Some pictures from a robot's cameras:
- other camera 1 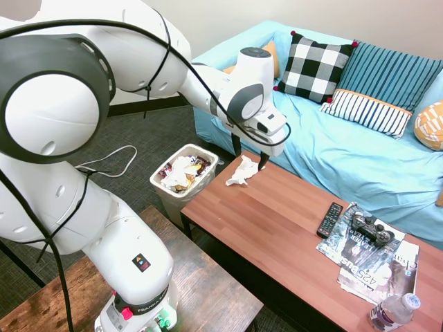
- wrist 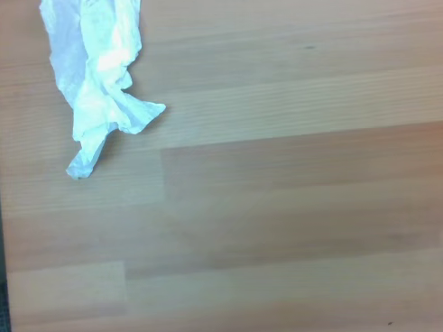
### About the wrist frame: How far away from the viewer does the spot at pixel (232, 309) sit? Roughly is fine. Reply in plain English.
Its depth is about 43 centimetres.

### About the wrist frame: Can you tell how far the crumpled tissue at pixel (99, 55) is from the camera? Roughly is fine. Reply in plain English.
That's 44 centimetres.

